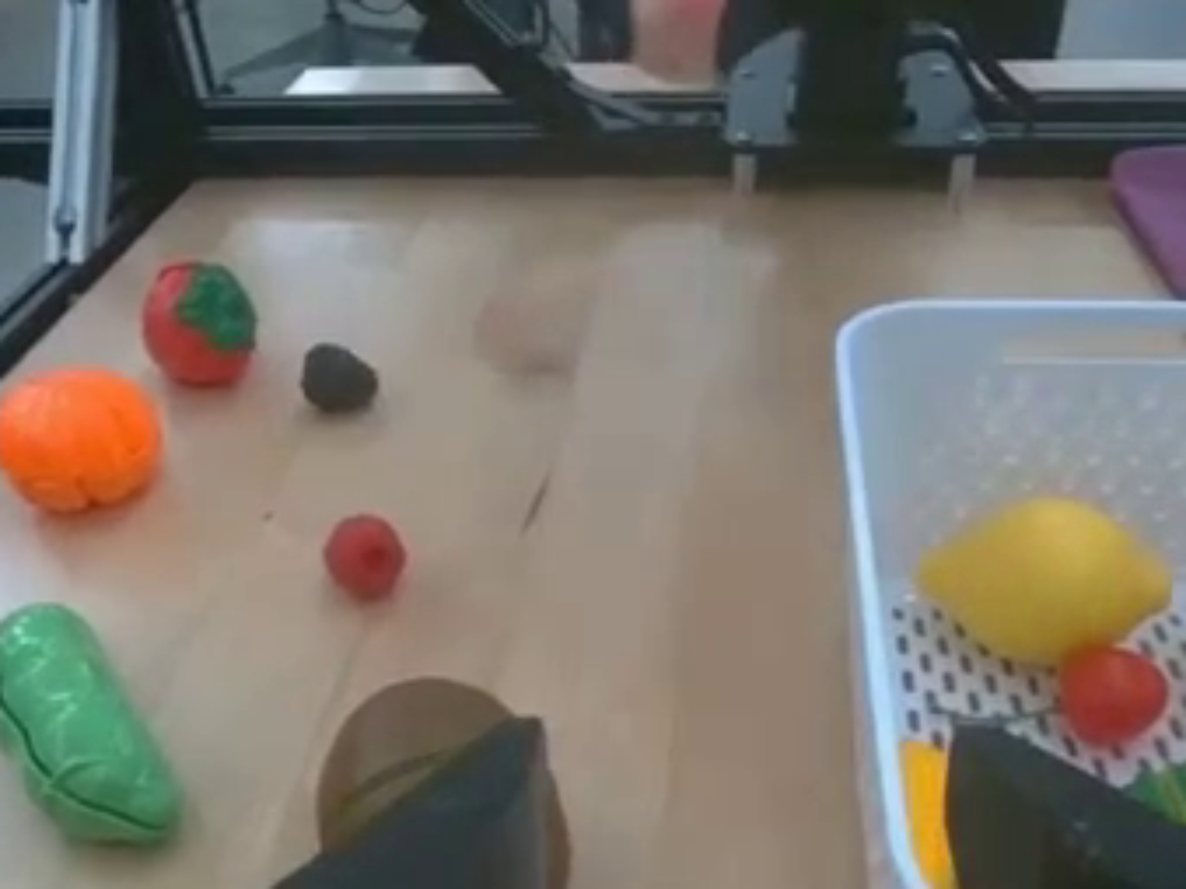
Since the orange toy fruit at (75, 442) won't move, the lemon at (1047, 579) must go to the left in the image to meet it.
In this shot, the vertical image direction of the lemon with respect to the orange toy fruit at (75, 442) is down.
